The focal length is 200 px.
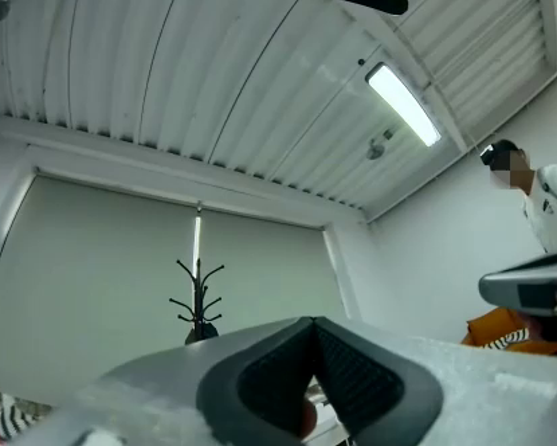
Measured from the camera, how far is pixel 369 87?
1.482m

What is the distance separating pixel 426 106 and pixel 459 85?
1.583 ft

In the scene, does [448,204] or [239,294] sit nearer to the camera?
[239,294]

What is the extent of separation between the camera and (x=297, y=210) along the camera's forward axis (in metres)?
2.663

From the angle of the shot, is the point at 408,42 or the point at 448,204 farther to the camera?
the point at 448,204

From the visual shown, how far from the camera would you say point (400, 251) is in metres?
2.816

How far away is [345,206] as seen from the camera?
310.8cm

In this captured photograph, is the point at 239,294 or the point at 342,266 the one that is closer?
the point at 239,294

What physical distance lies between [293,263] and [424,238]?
6.560 ft

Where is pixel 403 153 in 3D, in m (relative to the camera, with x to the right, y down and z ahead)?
(1.615, -0.914, 2.239)

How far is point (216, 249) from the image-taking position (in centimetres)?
201.4

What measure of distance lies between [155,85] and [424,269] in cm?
374.9

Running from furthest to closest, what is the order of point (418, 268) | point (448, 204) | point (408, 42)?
point (418, 268), point (448, 204), point (408, 42)

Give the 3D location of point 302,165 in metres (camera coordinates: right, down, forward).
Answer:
(0.276, -0.673, 2.303)

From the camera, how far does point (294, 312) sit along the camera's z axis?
6.656ft

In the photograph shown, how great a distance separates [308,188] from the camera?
2696 mm

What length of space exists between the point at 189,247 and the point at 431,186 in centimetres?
332.4

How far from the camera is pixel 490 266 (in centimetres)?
165.7

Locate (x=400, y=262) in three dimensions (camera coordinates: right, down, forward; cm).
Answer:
(189.9, 64.5, 278.6)

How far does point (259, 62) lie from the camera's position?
1.288 meters

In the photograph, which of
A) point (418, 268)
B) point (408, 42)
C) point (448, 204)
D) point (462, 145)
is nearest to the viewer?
point (408, 42)

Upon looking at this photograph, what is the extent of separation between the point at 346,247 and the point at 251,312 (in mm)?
1587

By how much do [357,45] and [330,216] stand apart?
7.138 ft
